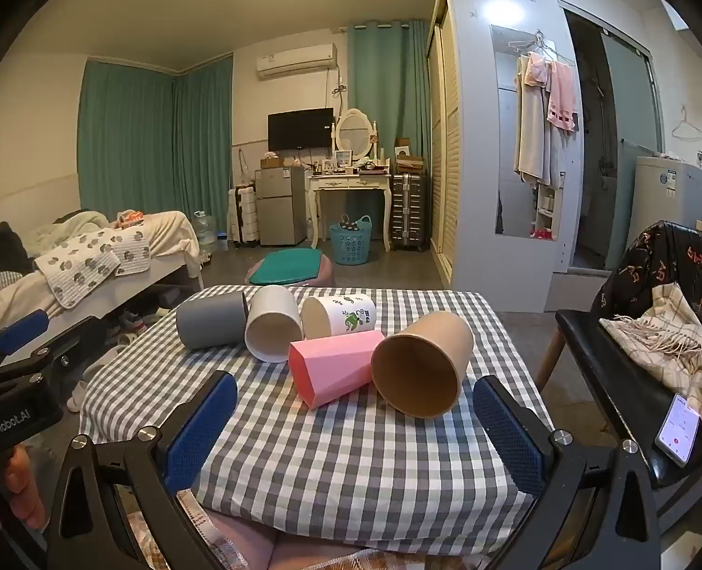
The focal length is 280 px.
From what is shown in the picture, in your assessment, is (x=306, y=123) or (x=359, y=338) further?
(x=306, y=123)

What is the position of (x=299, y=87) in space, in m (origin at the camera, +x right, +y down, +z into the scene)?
(-0.577, -2.177, 2.540)

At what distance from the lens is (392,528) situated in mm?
154

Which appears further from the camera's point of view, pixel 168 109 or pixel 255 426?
pixel 168 109

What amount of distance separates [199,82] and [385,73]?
2438mm

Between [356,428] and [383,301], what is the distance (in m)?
0.274

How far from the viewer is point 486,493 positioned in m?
0.158

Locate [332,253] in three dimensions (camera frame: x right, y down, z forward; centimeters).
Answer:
(-16.7, -28.2, 252.8)

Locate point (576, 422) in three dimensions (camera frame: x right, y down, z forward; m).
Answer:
(0.812, 0.491, 0.690)

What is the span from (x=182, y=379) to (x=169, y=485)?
0.305 meters

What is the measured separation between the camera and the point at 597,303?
61.4 cm

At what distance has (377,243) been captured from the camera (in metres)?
2.839

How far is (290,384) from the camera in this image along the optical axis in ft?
0.981

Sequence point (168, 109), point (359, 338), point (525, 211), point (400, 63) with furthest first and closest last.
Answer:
point (168, 109) → point (400, 63) → point (525, 211) → point (359, 338)

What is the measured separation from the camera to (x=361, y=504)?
0.165 meters

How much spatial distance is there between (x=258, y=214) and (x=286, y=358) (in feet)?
8.890

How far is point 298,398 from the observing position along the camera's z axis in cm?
27.8

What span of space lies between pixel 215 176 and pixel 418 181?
2.493 m

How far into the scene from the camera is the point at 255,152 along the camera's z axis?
9.534 feet

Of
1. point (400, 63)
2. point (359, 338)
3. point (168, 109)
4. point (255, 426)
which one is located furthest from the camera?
point (168, 109)

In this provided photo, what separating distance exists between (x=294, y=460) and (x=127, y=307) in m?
1.757

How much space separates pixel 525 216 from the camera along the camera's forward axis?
1281 mm
